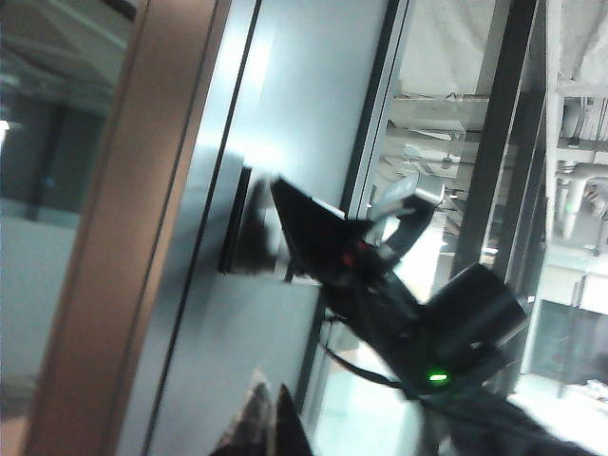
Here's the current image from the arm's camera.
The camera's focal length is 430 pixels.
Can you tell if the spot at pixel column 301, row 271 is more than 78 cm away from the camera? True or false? False.
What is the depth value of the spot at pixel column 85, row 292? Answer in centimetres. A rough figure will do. 26 cm.
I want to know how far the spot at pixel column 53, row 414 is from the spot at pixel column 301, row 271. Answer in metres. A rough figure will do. 0.18 m.
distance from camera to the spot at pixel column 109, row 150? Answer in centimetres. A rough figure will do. 26 cm.
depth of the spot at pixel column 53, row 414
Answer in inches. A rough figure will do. 10 in.
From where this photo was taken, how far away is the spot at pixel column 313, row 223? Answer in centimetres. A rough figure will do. 33 cm.
